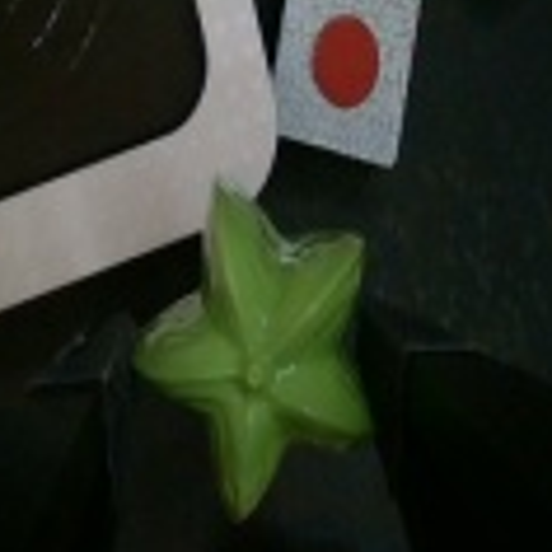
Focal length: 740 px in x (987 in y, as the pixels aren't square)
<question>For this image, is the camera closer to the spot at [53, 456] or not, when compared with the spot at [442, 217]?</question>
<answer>Yep</answer>
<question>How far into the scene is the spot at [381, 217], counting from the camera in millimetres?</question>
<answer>219</answer>
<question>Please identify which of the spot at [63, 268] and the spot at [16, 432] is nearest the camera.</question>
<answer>spot at [16, 432]</answer>
